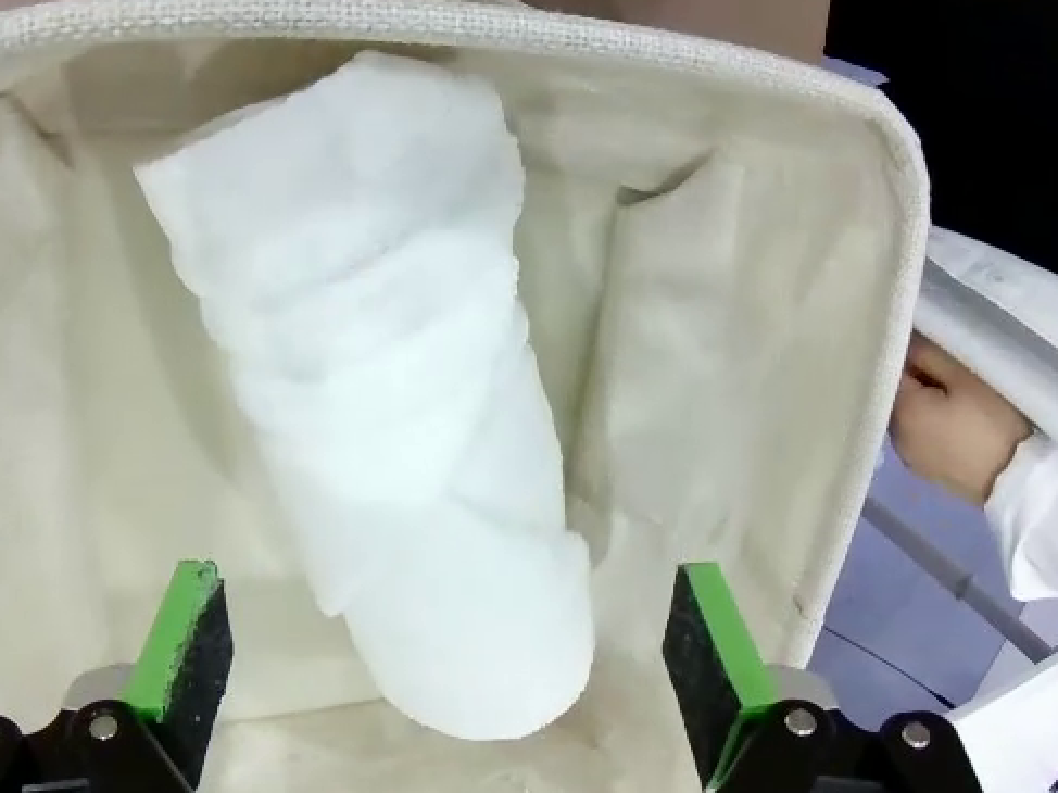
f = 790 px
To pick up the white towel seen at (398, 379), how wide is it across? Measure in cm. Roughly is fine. 7 cm
